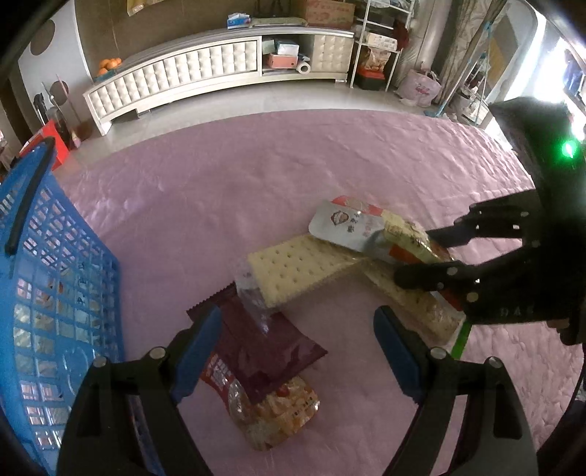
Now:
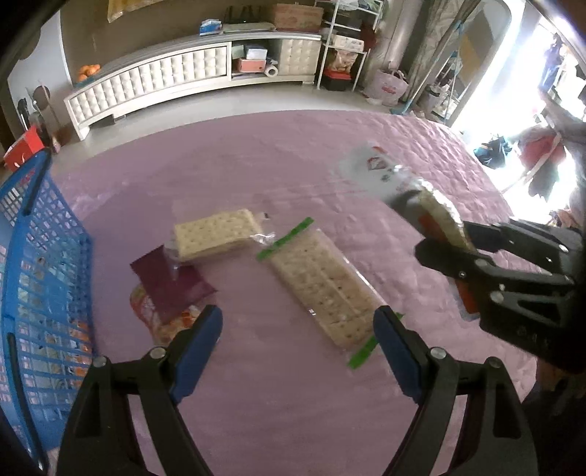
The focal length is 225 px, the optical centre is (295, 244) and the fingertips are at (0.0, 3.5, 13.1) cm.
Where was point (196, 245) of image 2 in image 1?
[288, 283]
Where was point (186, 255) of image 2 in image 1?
[278, 298]
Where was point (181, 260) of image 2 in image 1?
[267, 306]
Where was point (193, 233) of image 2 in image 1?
[280, 265]
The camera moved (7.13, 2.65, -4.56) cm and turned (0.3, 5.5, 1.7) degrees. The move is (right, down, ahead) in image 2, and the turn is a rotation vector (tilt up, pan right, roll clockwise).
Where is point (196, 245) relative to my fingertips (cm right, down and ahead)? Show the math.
Same point in image 1: (288, 283)
Lens distortion: too large to triangulate
Depth by eye ≈ 18.2 cm
Right of the camera ≈ -8.7 cm
Down from the camera ≈ 0.0 cm
Offset = (right, down, depth) - fingertips = (-8.7, 0.0, 18.2) - (0.0, 3.5, 13.1) = (-8.7, -3.5, 5.1) cm
Between the fingers? no
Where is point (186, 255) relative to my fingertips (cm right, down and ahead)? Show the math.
Same point in image 1: (278, 298)
Lens distortion: too large to triangulate
Depth by eye ≈ 17.8 cm
Right of the camera ≈ -9.4 cm
Down from the camera ≈ 0.9 cm
Offset = (right, down, depth) - fingertips = (-9.4, 0.9, 17.8) - (0.0, 3.5, 13.1) = (-9.4, -2.6, 4.7) cm
Between the fingers? no
